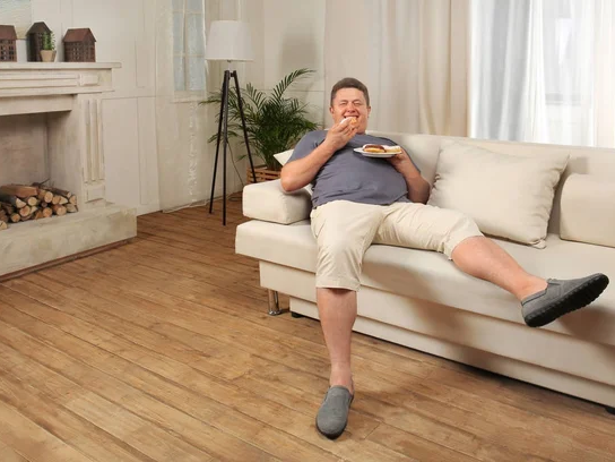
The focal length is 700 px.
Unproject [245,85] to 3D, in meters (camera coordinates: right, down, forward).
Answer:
(-0.50, -1.17, 5.62)

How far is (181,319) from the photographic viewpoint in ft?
10.2

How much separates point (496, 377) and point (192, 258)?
6.76ft

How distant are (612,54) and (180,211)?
10.1 ft

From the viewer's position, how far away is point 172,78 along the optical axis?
16.5 feet

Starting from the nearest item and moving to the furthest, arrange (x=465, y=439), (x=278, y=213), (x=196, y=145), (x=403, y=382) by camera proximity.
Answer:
(x=465, y=439) → (x=403, y=382) → (x=278, y=213) → (x=196, y=145)

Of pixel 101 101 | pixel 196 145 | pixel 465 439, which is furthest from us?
pixel 196 145

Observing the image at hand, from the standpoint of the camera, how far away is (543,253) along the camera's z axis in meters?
2.57

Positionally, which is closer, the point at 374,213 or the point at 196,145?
the point at 374,213

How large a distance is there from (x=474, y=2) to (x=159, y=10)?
213 cm

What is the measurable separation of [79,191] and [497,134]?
265 cm

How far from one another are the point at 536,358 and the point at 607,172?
3.05 ft

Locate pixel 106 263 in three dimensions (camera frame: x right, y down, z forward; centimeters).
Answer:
(-113, 18, 394)

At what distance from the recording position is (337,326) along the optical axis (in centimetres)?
236

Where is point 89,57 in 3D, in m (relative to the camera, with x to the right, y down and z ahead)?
(-1.29, -1.03, 4.14)

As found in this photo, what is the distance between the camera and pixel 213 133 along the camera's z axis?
5453 millimetres

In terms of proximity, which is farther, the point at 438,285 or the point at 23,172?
the point at 23,172

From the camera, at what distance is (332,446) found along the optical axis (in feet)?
6.86

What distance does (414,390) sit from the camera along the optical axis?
2.44 metres

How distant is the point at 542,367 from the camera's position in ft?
7.75

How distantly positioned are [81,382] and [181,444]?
0.60m

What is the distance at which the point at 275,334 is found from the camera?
116 inches

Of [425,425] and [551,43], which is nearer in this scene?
[425,425]
